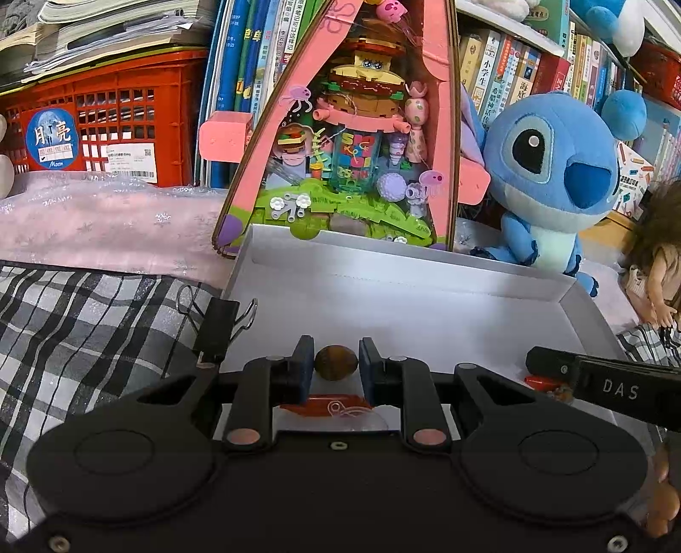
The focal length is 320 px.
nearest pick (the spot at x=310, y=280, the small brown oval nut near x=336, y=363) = The small brown oval nut near x=336, y=363
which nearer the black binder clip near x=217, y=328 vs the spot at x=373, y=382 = The spot at x=373, y=382
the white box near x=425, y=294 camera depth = 23 cm
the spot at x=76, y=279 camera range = 17 cm
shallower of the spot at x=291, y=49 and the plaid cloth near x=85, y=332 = The plaid cloth near x=85, y=332
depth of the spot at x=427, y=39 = 14 cm
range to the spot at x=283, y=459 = 5 cm
